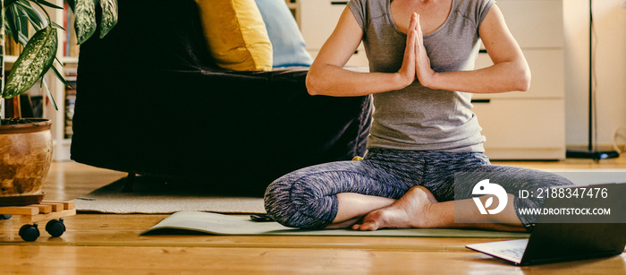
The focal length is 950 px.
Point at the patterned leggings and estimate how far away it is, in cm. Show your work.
Position in the image: (393, 184)
Endpoints: (265, 194), (565, 178)
Size in pixels = √((565 − 265)² + (194 − 178)²) = 300 px
Real size ≈ 68.9 cm
Distance = focal length × real size / size in pixels = 950 × 68.9 / 300 = 218.2 cm
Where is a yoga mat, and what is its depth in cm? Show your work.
Position in the image: (274, 227)
Endpoints: (146, 230), (527, 236)
Size in pixels = √((527 − 146)² + (236 − 230)²) = 381 px
Real size ≈ 89.3 cm
Distance = focal length × real size / size in pixels = 950 × 89.3 / 381 = 222.7 cm
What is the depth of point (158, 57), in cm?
286.5
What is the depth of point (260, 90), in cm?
280.9
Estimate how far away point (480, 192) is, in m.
2.142
